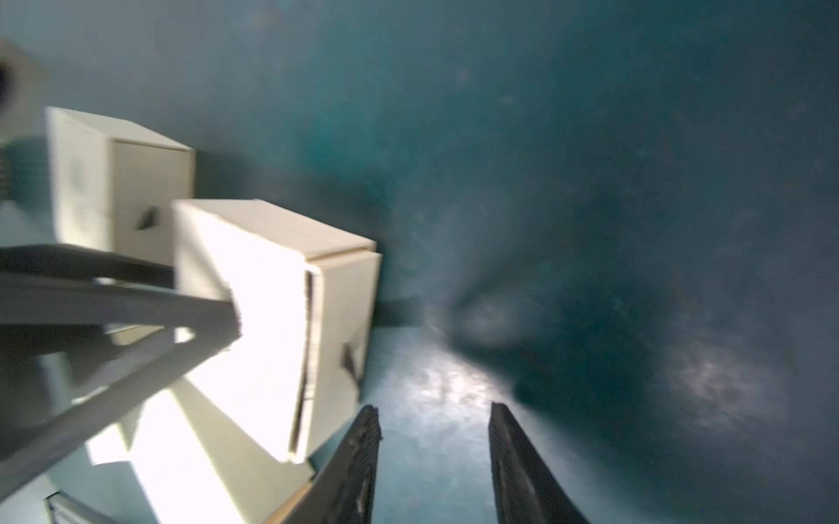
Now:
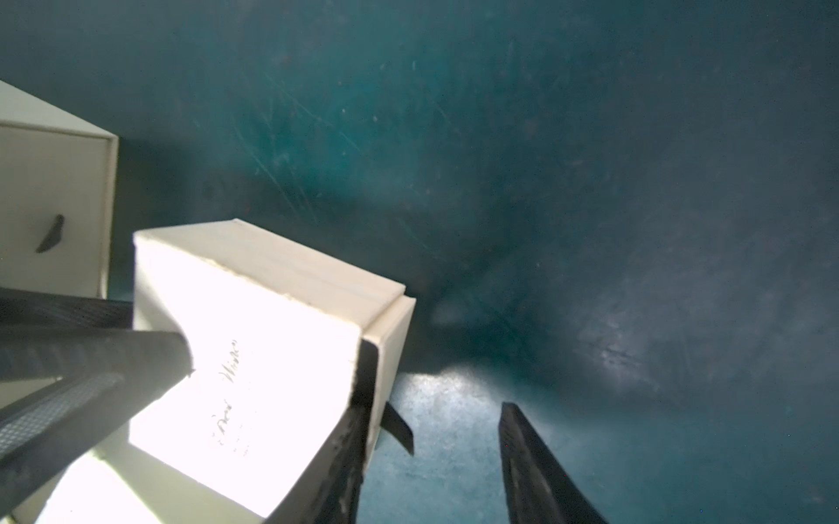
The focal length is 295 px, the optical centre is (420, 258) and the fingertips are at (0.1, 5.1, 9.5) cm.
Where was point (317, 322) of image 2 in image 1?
[275, 253]
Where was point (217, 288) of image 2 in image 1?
[221, 234]
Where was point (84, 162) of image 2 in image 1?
[169, 167]
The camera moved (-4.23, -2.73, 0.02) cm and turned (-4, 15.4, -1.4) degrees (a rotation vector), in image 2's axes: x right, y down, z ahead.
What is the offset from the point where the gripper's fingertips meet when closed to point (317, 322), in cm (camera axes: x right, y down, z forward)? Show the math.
In image 1: (275, 253)
Lens distortion: small
Corrected for the turn = (275, 253) rotated by (4, -15.4, 1.4) degrees = (158, 224)
Disparity in x = 158 − 317 = -159 px
Pixels from centre = 158 − 420 = -262 px
Depth = (focal length × move right − pixels from centre × move ahead) / disparity = (295 × (-4.23) − (-262) × 0.02) / (-159) = (-1247.85 − (-5.24)) / (-159) = -1242.61 / (-159) = 7.8 cm
Right of the camera = (x − centre x) × depth / focal length = (317 − 420) × 7.8 / 295 = -2.7 cm
Down from the camera = (y − centre y) × depth / focal length = (322 − 258) × 7.8 / 295 = 1.7 cm
From the fingertips = (right, down, depth) − fingertips = (-2.7, 1.7, 7.8) − (0.1, 5.1, 9.5) = (-2.8, -3.4, -1.7) cm
If I closed now, would that point be between the fingertips? no
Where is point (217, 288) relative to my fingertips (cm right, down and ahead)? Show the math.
In image 1: (221, 234)
Lens distortion: small
Corrected for the turn = (221, 234) rotated by (4, -15.4, 1.4) degrees = (74, 196)
Disparity in x = 74 − 217 = -143 px
Pixels from centre = 74 − 420 = -346 px
Depth = (focal length × move right − pixels from centre × move ahead) / disparity = (295 × (-4.23) − (-346) × 0.02) / (-143) = (-1247.85 − (-6.92)) / (-143) = -1240.93 / (-143) = 8.7 cm
Right of the camera = (x − centre x) × depth / focal length = (217 − 420) × 8.7 / 295 = -6.0 cm
Down from the camera = (y − centre y) × depth / focal length = (288 − 258) × 8.7 / 295 = 0.9 cm
From the fingertips = (right, down, depth) − fingertips = (-6.0, 0.9, 8.7) − (0.1, 5.1, 9.5) = (-6.1, -4.2, -0.8) cm
If I closed now, would that point be between the fingertips? no
